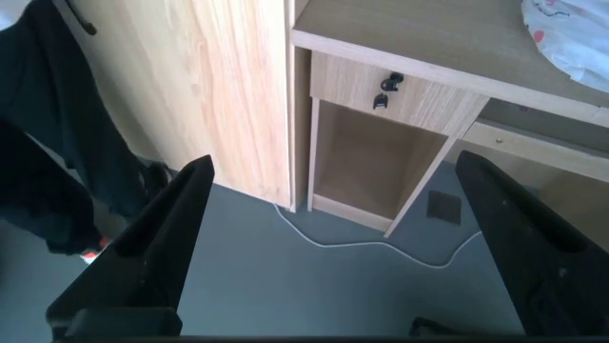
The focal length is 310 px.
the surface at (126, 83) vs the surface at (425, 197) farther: the surface at (425, 197)
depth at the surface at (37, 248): 1.04 metres
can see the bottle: no
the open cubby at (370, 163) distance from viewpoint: 1.05 metres
